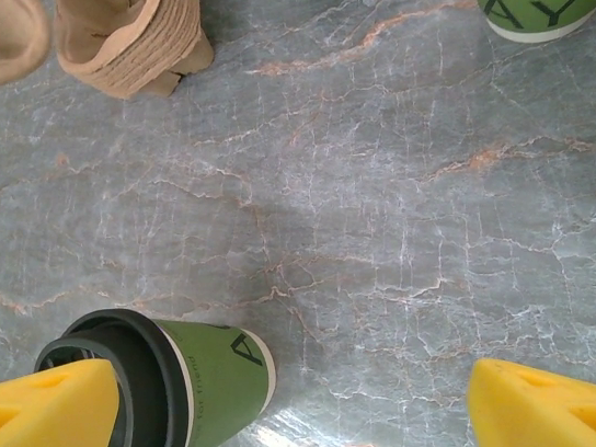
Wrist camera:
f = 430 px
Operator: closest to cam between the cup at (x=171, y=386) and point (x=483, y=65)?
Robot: The cup at (x=171, y=386) is the nearer one.
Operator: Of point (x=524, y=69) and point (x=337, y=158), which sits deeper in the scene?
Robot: Looks like point (x=337, y=158).
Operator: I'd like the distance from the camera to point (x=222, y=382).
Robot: Its depth is about 21.5 cm.
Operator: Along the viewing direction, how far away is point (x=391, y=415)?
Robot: The depth is 24.1 cm.
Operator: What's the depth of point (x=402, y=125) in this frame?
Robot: 26.5 cm.
